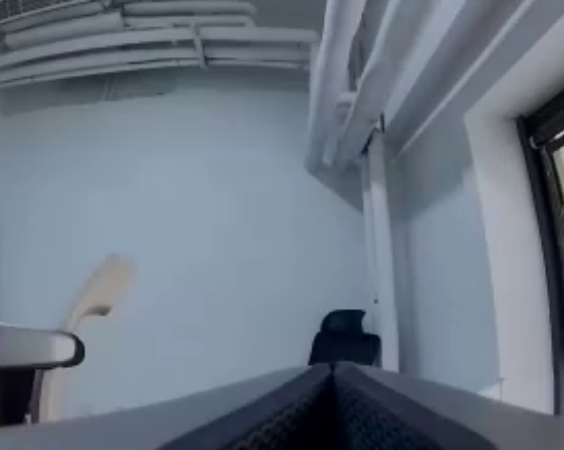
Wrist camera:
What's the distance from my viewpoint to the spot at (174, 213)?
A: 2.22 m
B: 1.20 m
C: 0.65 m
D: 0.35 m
A
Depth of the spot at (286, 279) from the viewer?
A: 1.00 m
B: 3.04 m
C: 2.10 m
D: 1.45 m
C
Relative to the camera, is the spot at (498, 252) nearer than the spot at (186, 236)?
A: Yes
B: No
A
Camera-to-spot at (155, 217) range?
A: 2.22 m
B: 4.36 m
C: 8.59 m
A
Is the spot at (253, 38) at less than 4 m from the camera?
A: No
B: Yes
B
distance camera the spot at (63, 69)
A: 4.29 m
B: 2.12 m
B
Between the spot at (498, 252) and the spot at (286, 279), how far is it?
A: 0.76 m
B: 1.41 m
B
